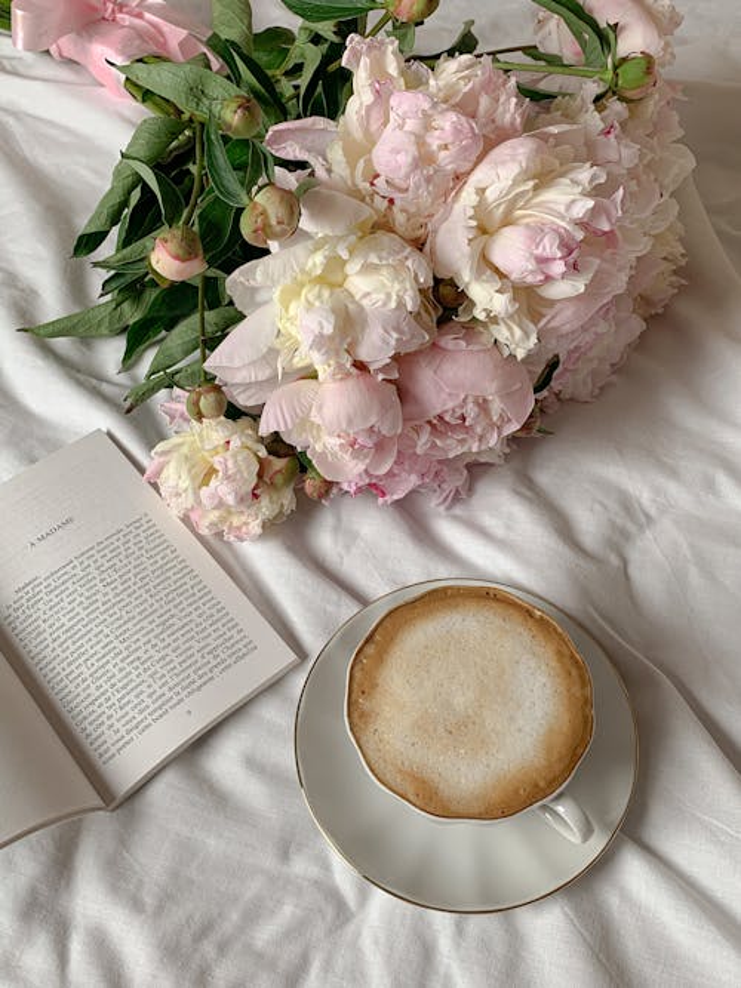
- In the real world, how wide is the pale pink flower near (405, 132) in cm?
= 10.8
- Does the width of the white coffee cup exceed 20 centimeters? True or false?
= false
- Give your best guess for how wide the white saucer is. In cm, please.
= 14.6
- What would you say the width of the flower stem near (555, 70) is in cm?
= 0.4
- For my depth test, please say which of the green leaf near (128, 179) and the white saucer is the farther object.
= green leaf
